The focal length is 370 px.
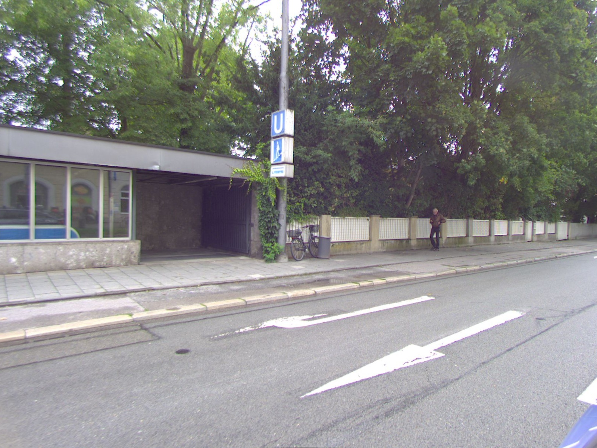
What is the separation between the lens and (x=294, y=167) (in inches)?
480

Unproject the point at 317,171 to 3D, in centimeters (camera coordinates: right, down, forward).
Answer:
(68, -176, 1294)

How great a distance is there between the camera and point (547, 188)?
2406cm

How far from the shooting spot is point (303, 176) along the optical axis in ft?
41.2

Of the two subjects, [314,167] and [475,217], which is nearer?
[314,167]

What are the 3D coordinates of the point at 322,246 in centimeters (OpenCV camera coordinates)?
(80, 73, 1248)

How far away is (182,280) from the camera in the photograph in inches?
320

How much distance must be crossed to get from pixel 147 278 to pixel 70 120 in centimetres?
638

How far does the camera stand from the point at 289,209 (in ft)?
40.4

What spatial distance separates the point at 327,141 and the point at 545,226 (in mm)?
24074

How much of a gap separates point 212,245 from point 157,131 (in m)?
4.32

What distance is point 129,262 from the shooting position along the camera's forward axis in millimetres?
9608

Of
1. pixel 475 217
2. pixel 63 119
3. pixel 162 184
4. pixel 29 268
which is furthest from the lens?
pixel 475 217

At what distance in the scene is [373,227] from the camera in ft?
49.6

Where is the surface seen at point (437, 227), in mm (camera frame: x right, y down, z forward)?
(6353, 136, 16840)

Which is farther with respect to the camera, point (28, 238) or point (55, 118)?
point (55, 118)

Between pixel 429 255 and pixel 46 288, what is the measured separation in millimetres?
12335

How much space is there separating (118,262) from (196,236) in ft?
18.0

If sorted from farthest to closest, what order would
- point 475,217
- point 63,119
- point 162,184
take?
point 475,217, point 162,184, point 63,119

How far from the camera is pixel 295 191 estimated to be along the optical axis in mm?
12664

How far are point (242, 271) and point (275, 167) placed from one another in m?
3.29

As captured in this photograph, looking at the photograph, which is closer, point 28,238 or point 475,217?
point 28,238

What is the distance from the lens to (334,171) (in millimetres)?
13199
